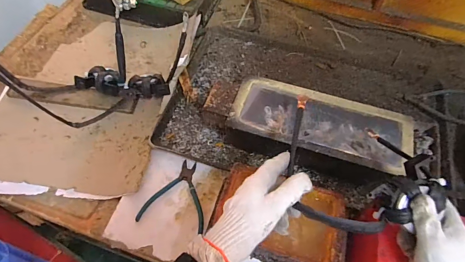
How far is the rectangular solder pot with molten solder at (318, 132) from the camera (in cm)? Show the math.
Opposite edges: (235, 97), (414, 149)
True size parallel to the image plane ≈ 37.2 cm
Size in pixels = √((414 − 235)² + (149 − 97)²) = 186 px
Focal length ≈ 310 px
Depth = focal length × true size ÷ size in pixels = 310 × 37.2 ÷ 186 = 62.0 cm
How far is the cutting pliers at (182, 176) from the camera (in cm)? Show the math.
Opposite edges: (135, 221), (196, 163)
True size parallel to the image plane ≈ 15.8 cm
Size in pixels = √((196 − 135)² + (221 − 163)²) = 84 px
Depth = focal length × true size ÷ size in pixels = 310 × 15.8 ÷ 84 = 58.3 cm
